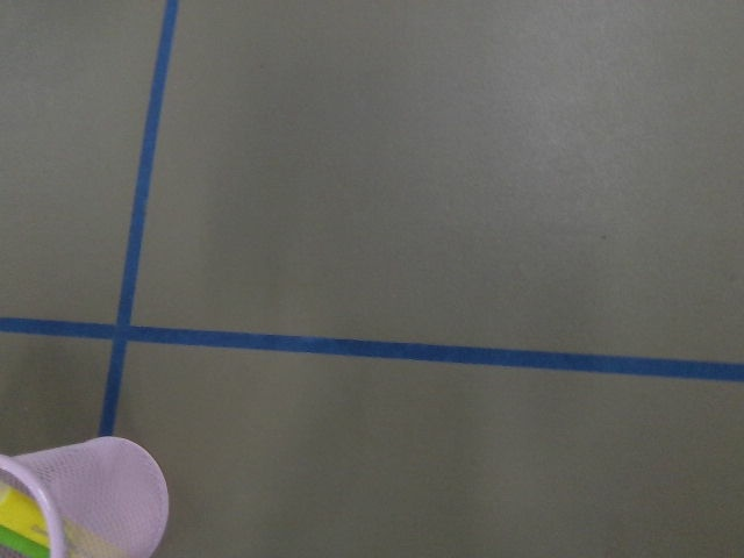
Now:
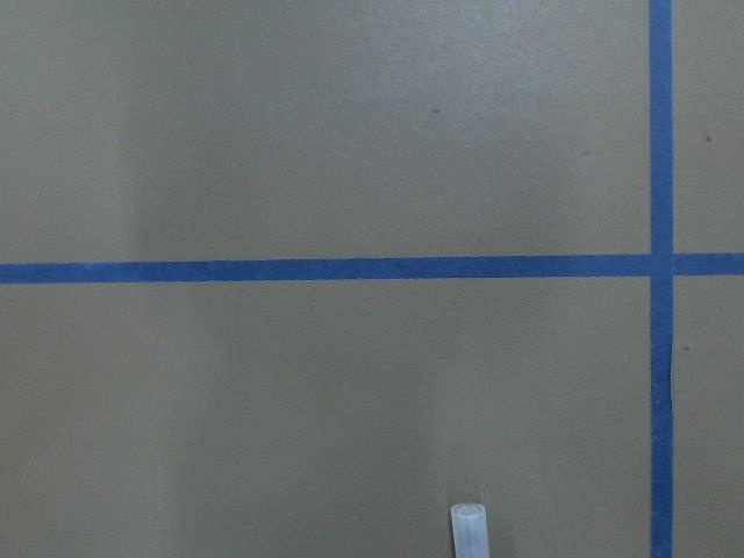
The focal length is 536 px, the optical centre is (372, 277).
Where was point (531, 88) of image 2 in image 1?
[683, 224]
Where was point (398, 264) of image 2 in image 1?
[566, 359]
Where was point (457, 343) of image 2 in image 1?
[617, 431]
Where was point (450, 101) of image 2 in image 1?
[613, 230]
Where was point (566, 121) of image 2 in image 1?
[713, 251]
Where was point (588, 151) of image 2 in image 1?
[733, 277]
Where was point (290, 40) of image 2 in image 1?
[483, 176]
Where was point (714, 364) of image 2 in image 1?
out of view
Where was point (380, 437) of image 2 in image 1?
[545, 510]
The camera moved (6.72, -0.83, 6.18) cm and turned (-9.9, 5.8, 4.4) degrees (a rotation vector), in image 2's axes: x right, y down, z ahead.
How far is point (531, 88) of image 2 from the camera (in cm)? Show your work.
In image 1: (683, 224)
Lens distortion: small
With the camera's turn undone = (683, 224) rotated by (9.9, -5.8, -4.4) degrees = (615, 112)
Disparity in x = 615 - 531 = 84 px
Pixels from centre = 615 - 372 = 243 px
Depth = (focal length * move right - pixels from centre * move ahead) / disparity = (536 * 6.72 - 243 * 6.18) / 84 = (3601.92 - 1501.74) / 84 = 2100.18 / 84 = 25.0 cm
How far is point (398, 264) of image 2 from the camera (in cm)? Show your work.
In image 1: (566, 359)
Lens distortion: small
With the camera's turn undone = (566, 359) rotated by (9.9, -5.8, -4.4) degrees = (507, 252)
Disparity in x = 507 - 398 = 109 px
Pixels from centre = 507 - 372 = 135 px
Depth = (focal length * move right - pixels from centre * move ahead) / disparity = (536 * 6.72 - 135 * 6.18) / 109 = (3601.92 - 834.3) / 109 = 2767.62 / 109 = 25.4 cm
